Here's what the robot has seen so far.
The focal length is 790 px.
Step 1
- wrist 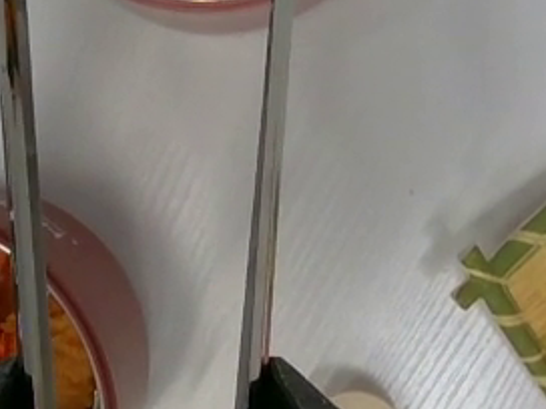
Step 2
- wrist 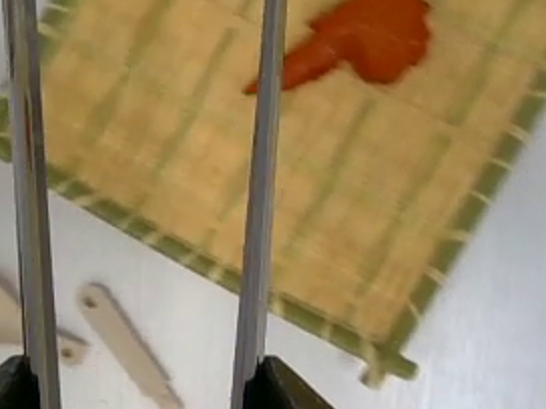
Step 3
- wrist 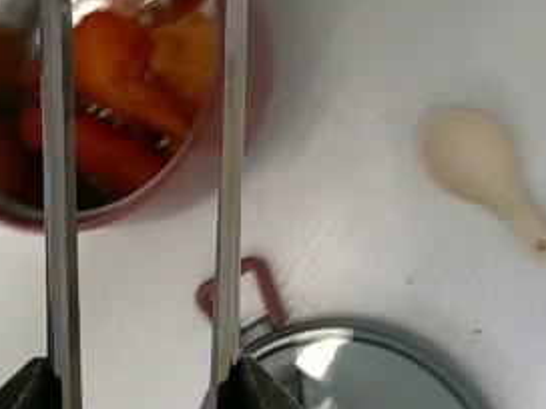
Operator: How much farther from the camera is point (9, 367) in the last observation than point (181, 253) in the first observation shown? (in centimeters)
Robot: 8.5 cm
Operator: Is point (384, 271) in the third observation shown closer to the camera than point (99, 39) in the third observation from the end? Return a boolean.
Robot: false
